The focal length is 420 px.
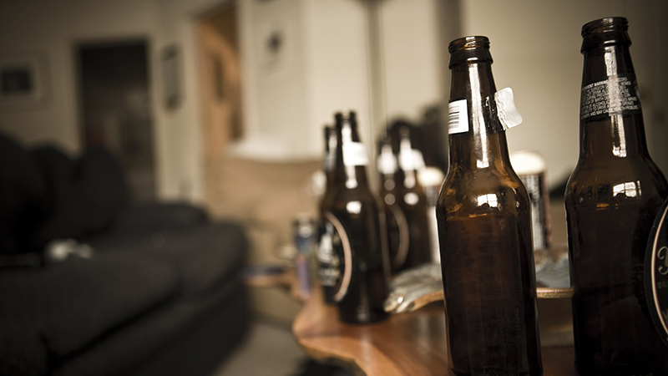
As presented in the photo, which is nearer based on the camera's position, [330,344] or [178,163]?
[330,344]

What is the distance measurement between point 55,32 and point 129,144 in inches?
50.9

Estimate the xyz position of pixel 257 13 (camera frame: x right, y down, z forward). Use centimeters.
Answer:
(-59, -134, 323)

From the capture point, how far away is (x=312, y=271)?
123 centimetres

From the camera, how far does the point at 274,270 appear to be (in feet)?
5.55

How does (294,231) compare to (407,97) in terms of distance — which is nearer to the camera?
(294,231)

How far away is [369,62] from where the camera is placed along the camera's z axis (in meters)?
2.97

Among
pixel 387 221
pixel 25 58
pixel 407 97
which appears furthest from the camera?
pixel 25 58

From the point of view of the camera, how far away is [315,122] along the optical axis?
296 cm

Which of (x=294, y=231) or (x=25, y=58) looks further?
(x=25, y=58)

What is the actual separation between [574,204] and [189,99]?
4050 millimetres

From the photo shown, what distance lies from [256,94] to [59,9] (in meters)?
2.55

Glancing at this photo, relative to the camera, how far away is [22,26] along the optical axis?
4.22 metres

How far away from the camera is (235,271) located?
205cm

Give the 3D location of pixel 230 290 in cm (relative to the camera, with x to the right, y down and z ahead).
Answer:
(-49, 48, 197)

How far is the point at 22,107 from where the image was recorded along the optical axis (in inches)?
168

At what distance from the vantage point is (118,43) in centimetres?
435

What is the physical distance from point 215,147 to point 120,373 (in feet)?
10.5

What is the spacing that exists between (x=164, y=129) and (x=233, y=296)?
9.53ft

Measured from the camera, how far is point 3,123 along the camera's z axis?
425 cm

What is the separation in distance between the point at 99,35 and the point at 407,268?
462 cm

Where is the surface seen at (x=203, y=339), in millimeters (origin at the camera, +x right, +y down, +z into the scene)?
(-502, 582, 1608)

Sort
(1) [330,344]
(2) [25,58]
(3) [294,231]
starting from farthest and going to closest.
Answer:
(2) [25,58] > (3) [294,231] > (1) [330,344]
